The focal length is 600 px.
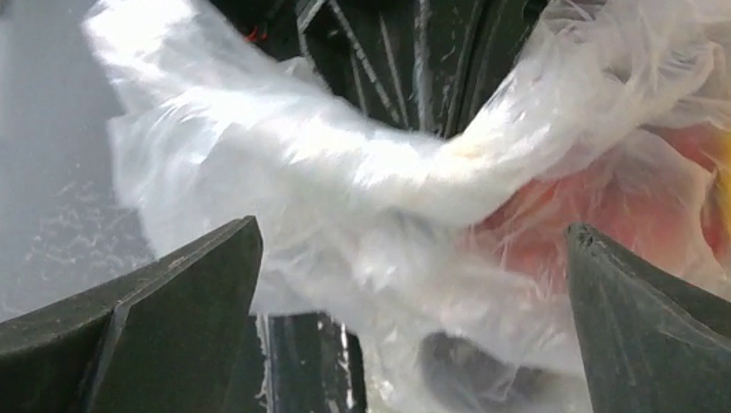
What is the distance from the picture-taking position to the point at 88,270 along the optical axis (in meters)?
0.56

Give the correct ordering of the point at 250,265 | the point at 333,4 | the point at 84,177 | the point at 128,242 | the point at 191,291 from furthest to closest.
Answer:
the point at 84,177 → the point at 128,242 → the point at 333,4 → the point at 250,265 → the point at 191,291

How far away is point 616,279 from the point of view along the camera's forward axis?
102mm

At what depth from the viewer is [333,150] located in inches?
6.16

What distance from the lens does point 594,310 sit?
11.6 cm

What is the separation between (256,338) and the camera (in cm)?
42.5

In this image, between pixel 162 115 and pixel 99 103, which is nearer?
pixel 162 115

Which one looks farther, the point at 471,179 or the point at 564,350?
the point at 564,350

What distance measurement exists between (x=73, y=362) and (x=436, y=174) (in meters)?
0.09

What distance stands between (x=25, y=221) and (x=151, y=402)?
62.5cm

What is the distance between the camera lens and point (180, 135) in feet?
0.56

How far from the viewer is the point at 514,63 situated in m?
0.16

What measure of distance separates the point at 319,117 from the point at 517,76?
0.178 ft

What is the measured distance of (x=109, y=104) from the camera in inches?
23.39

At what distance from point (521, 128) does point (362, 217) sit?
1.96 inches

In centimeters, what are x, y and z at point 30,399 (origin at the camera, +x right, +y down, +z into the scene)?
(-3.6, 2.1, 7.1)

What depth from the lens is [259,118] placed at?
0.531ft

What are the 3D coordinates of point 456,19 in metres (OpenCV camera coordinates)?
(0.023, -0.047, 0.144)

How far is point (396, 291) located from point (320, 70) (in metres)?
0.07

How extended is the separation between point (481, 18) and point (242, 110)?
0.07 m

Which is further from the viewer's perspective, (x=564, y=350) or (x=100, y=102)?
(x=100, y=102)

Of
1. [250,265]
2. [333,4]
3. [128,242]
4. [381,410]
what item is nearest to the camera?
[250,265]

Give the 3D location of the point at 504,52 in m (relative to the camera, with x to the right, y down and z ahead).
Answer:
(0.038, -0.041, 0.155)
